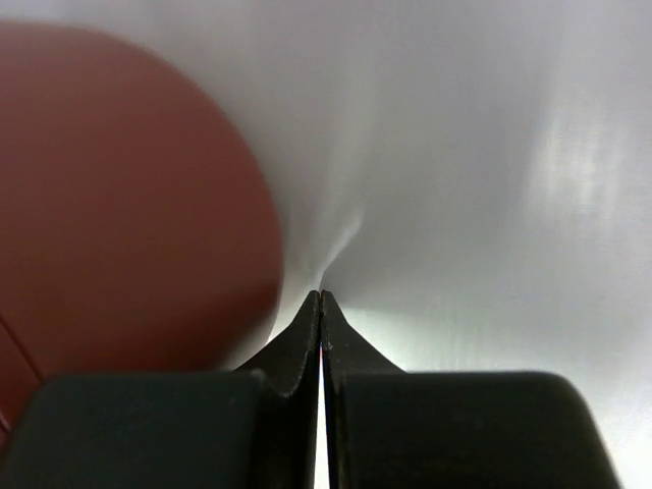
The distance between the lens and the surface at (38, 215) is 7.3 cm.
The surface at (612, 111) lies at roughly 9.6 cm from the camera.
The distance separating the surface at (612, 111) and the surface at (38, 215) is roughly 12.8 cm.
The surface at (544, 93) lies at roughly 10.0 cm from the camera.
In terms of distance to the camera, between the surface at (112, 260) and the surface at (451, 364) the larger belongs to the surface at (451, 364).
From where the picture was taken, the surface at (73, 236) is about 7.6 cm away.
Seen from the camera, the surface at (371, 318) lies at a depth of 14.9 cm.
